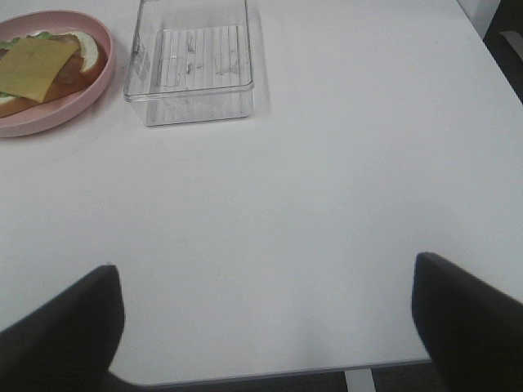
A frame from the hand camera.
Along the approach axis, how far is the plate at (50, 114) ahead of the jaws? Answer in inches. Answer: 13.1in
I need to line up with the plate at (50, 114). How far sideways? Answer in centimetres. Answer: 21.4cm to the left
